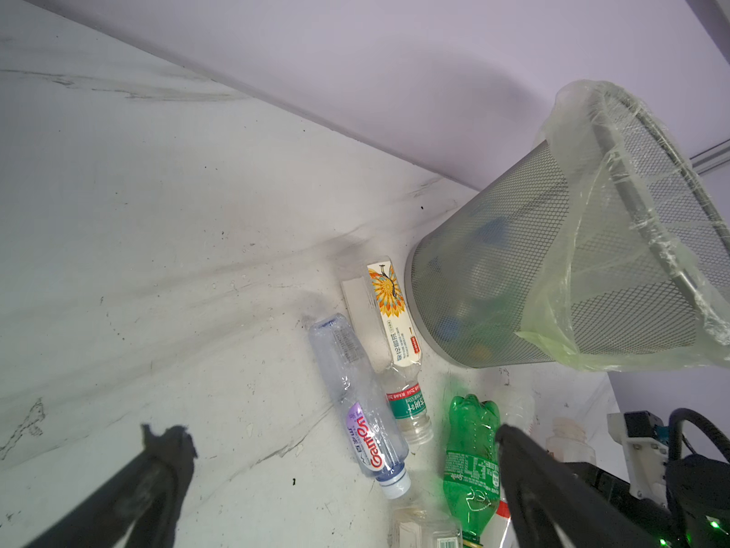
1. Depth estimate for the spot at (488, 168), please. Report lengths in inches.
26.0 in
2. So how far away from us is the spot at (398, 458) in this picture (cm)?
31.4 cm
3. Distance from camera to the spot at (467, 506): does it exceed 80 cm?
no
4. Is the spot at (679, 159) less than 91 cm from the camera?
yes
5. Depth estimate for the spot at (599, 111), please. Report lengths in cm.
26.1 cm
